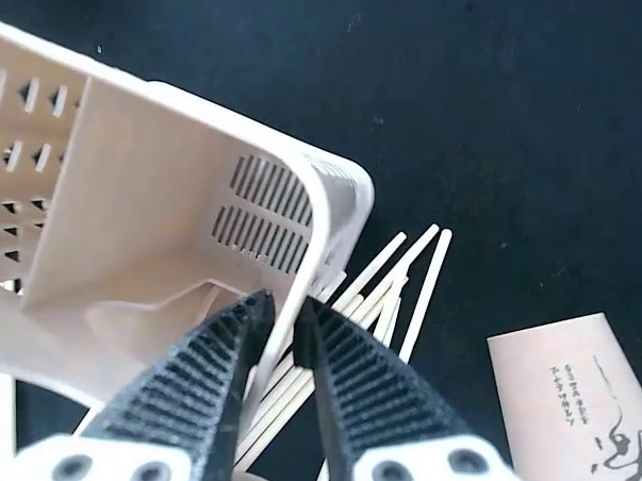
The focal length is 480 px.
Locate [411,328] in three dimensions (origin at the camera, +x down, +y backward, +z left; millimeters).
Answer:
(47, -263, -49)

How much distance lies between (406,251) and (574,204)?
0.095 meters

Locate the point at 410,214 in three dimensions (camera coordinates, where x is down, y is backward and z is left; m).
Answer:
(-0.015, -0.270, -0.050)

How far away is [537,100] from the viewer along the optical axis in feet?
0.899

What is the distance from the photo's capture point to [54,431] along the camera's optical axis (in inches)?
10.39

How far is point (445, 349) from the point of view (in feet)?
0.859

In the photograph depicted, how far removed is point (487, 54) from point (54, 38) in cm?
25.7

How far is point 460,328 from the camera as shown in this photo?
26.3 centimetres

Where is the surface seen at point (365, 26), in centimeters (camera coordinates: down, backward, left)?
(-12.6, -28.2, -2.6)

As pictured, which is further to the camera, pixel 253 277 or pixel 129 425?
pixel 253 277

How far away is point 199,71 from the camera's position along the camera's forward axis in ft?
0.927

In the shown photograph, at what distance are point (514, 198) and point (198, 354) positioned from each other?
0.713ft

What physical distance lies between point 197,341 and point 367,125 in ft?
0.647

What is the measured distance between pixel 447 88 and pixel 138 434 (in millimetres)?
250

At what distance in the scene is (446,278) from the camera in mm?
266

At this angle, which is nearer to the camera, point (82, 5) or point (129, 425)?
point (129, 425)

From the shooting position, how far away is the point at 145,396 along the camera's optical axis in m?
0.090

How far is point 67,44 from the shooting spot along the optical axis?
0.944ft

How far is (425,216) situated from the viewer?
0.269m

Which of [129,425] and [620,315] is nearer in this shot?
[129,425]

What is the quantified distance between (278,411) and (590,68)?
0.843ft
